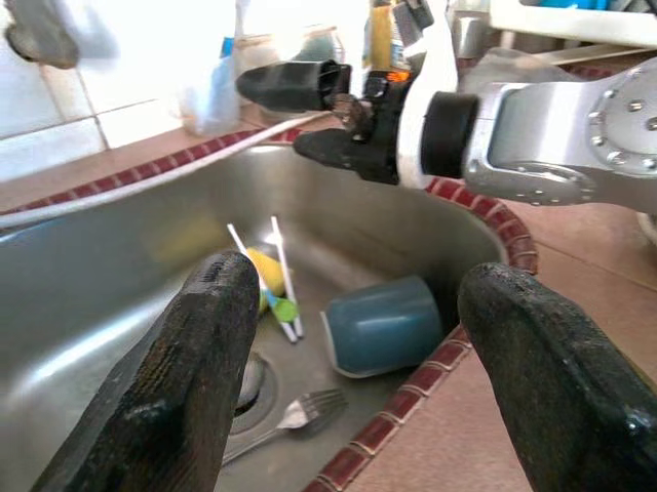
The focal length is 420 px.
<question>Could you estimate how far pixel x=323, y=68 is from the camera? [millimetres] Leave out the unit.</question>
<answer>222</answer>
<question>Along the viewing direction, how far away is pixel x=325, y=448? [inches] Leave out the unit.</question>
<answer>13</answer>
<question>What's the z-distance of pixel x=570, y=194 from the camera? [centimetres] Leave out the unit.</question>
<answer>19</answer>
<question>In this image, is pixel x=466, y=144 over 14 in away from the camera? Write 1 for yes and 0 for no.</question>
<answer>0</answer>
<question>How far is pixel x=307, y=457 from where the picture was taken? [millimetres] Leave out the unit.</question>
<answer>336</answer>
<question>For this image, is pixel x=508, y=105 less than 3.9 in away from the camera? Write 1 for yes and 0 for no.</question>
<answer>0</answer>
